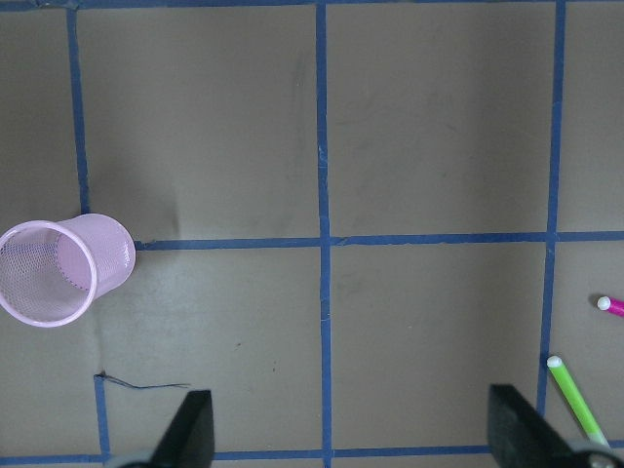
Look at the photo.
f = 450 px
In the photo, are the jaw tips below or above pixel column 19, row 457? above
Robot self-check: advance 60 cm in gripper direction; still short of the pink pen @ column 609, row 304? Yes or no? no
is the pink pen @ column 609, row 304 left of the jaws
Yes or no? no
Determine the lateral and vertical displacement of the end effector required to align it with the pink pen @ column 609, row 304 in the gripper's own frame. 29.7 cm to the right / 5.1 cm down
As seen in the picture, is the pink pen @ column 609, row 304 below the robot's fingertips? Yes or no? no
